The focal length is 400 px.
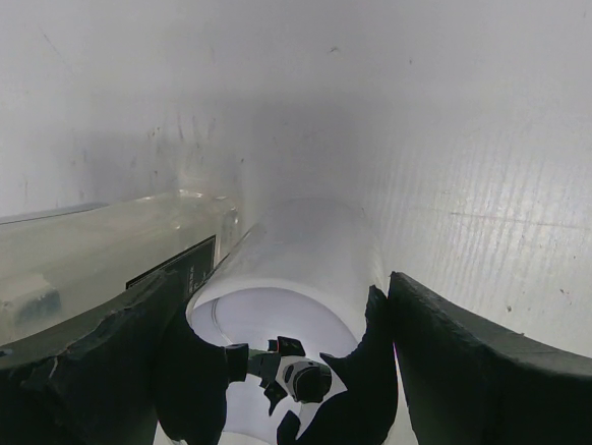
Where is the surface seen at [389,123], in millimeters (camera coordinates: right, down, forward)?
(49, -52, 212)

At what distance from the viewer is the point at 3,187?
272mm

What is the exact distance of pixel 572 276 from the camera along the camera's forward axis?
209mm

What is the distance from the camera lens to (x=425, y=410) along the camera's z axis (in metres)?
0.11

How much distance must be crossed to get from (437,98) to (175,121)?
14.7 cm

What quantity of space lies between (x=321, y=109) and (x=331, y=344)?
146mm

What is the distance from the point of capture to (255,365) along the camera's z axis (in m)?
0.10

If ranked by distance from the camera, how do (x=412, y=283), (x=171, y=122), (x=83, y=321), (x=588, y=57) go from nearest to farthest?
(x=83, y=321) → (x=412, y=283) → (x=588, y=57) → (x=171, y=122)

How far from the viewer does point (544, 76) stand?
0.635 feet

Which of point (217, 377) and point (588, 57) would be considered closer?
point (217, 377)

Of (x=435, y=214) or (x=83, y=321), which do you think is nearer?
(x=83, y=321)

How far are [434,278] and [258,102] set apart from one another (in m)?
0.14

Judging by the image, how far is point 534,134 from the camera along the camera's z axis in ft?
0.65

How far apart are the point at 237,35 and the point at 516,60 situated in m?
0.14

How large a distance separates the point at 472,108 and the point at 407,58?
4.1cm

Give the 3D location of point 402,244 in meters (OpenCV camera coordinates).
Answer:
(0.059, 0.013, 0.223)

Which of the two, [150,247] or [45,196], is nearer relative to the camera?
[150,247]

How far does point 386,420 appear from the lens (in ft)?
0.34

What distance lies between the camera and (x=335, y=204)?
0.740 ft

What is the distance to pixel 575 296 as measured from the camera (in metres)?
0.21

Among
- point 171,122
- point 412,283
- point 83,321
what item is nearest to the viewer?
point 83,321

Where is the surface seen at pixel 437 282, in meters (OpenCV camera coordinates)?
(0.079, 0.034, 0.223)

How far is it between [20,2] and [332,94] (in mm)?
201
